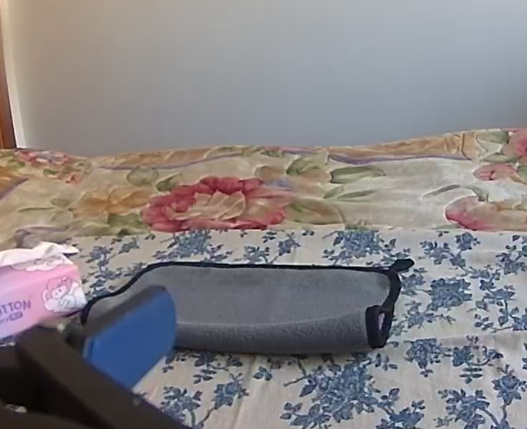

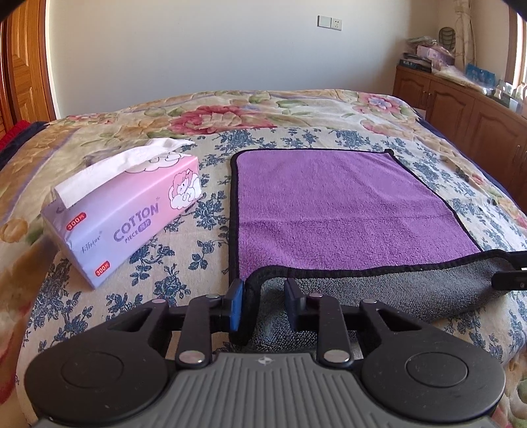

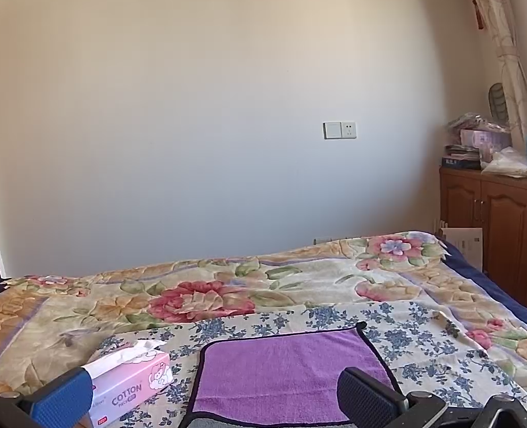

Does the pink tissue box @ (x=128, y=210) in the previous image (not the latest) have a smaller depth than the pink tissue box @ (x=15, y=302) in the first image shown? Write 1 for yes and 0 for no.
1
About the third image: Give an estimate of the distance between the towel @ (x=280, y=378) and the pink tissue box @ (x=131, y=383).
about 21 cm
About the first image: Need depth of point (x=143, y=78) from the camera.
about 202 cm
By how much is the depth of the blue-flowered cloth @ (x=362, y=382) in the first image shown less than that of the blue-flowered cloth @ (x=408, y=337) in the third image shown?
18 cm
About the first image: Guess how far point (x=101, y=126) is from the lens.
about 214 cm
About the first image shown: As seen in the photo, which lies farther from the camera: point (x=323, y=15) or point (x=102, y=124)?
point (x=102, y=124)
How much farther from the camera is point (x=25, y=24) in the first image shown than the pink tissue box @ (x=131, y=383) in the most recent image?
161 cm
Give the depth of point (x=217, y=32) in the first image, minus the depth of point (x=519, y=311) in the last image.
117 cm
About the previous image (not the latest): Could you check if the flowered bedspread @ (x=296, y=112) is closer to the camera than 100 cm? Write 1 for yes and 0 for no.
1
